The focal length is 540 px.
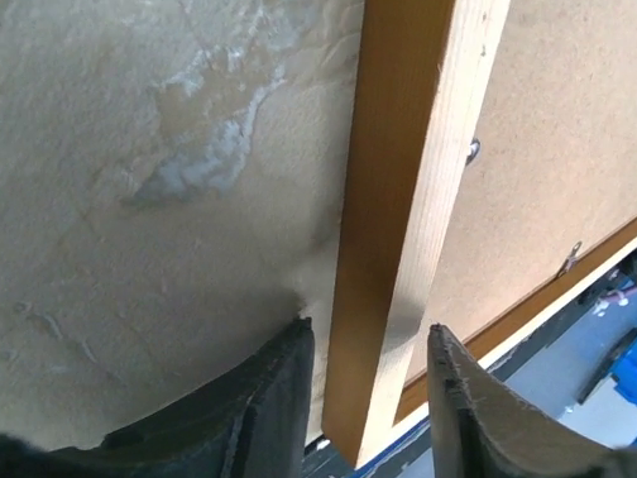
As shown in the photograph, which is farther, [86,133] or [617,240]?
[617,240]

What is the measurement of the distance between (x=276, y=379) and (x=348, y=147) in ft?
0.17

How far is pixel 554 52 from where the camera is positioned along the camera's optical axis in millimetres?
135

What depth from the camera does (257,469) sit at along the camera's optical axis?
89 mm

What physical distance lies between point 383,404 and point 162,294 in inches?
3.50

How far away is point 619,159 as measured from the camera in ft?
0.70

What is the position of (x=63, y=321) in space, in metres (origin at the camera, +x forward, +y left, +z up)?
(0.101, 0.044, -0.014)

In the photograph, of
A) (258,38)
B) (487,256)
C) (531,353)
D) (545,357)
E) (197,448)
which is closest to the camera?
(197,448)

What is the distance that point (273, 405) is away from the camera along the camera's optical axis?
0.10m

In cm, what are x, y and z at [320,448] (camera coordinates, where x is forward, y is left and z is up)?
(22.5, -0.2, -8.6)

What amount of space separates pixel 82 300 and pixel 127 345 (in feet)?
0.06

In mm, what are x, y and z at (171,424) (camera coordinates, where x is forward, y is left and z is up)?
(82, 21, -27)

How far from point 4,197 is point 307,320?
0.08 meters

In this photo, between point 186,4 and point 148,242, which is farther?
point 148,242

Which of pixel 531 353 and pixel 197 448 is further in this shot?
pixel 531 353

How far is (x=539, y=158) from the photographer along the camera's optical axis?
165 millimetres

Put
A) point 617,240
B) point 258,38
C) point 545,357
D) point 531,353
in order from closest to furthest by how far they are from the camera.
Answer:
point 258,38 → point 617,240 → point 531,353 → point 545,357

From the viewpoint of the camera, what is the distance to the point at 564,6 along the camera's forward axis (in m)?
0.13

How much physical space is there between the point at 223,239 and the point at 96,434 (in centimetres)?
5.3

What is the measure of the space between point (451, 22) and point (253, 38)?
32 millimetres

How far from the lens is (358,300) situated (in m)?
0.14

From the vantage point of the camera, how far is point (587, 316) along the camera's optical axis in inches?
16.43

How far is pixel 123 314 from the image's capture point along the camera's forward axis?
10.9 centimetres
